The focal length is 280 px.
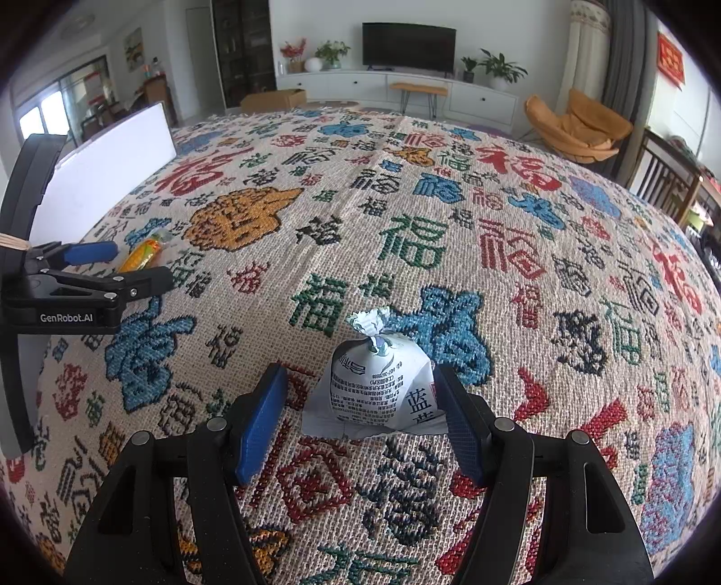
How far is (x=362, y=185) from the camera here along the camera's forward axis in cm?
23.2

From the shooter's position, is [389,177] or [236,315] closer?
[236,315]

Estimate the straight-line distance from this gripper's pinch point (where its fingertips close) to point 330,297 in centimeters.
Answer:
4.8

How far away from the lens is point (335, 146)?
301mm

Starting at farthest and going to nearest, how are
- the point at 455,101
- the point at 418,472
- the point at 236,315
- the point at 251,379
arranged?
the point at 455,101 > the point at 236,315 > the point at 251,379 > the point at 418,472

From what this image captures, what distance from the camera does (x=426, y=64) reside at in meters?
1.87

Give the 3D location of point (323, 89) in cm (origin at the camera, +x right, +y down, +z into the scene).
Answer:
(-34.3, -212.2, 223.1)

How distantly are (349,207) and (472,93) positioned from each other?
2.61m

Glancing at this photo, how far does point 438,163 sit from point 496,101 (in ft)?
8.26

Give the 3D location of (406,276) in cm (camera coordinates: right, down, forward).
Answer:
(2.9, -1.2, 16.2)

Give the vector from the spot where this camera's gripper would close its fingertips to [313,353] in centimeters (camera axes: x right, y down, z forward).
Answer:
(-2.2, -1.0, 0.4)

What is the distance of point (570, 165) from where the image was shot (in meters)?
0.32

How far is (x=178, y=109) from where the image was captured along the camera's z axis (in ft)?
9.09

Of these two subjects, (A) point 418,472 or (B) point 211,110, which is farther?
(B) point 211,110

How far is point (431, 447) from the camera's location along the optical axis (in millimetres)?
103

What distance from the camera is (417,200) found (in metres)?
0.21

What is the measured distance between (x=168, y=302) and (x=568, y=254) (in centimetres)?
30.6

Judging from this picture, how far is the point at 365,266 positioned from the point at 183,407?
0.13 metres

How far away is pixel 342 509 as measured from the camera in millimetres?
86

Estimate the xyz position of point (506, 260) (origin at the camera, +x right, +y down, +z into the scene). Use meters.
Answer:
(0.104, -0.026, 0.172)

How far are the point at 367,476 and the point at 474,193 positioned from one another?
242 mm

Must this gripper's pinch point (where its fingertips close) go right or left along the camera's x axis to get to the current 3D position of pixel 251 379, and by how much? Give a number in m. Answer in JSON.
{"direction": "left", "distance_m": 0.051}

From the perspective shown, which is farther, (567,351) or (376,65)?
(376,65)

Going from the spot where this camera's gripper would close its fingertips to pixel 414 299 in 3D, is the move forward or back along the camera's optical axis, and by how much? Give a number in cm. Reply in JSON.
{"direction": "forward", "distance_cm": 2.3}

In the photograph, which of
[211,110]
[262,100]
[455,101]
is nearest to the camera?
[455,101]

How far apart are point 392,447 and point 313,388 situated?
44 mm

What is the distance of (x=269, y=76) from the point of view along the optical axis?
223.1 centimetres
